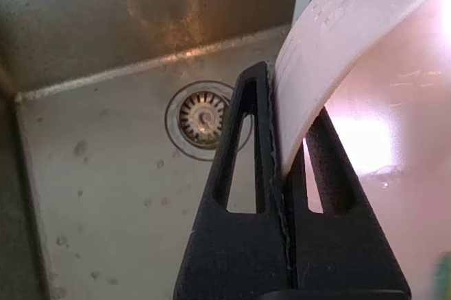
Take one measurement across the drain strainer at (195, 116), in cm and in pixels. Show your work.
True span ≈ 10.0 cm
Endpoints: (186, 154), (204, 81)
Apparent span = sqrt((204 - 186)^2 + (154 - 81)^2) = 75 px
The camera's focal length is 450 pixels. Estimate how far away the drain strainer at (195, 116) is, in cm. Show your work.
Distance from the camera = focal length * true span / apparent span = 450 * 10.0 / 75 = 60.0 cm
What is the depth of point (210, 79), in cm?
60.1
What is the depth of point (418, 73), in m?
0.16
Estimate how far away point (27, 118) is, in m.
0.56
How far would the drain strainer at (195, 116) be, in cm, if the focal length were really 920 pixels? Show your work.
Distance from the camera = focal length * true span / apparent span = 920 * 10.0 / 75 = 122.7 cm
